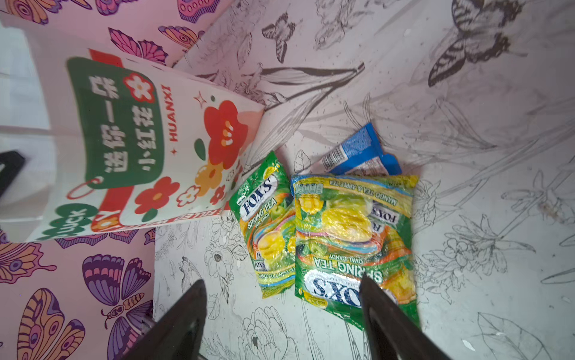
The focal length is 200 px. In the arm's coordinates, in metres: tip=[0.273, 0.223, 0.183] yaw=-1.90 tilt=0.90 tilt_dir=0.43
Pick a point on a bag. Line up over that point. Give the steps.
Bag: pixel (124, 140)
Where the gripper would land: (372, 246)
Offset right in the picture ~ -0.126 m
Offset up in the picture ~ 0.085 m
Picture right, in the arm's axes = (cos(yaw), sin(yaw)) = (cos(-1.90), sin(-1.90)) = (-0.323, -0.946)
Picture up, in the arm's axes = (-sin(yaw), cos(yaw)) = (0.946, -0.323)
Move = offset right * picture right + offset up * picture up = -0.126 * (-0.323, -0.946) + 0.085 * (0.946, -0.323) = (0.121, 0.092) m
New position = tip + move = (0.273, 0.223) + (0.121, 0.092) = (0.394, 0.315) m
Length of the move = sqrt(0.121**2 + 0.092**2) = 0.152 m
Lined up before the move (within 0.02 m)? 0.152 >= 0.02, so no
